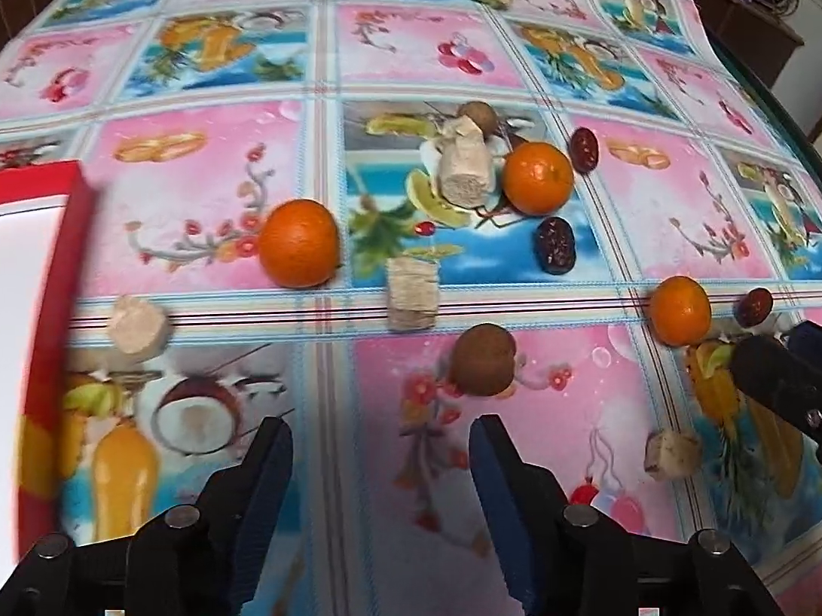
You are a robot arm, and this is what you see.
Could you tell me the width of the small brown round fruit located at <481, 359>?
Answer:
2.3 cm
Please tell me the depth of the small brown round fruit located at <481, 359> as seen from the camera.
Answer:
15.7 cm
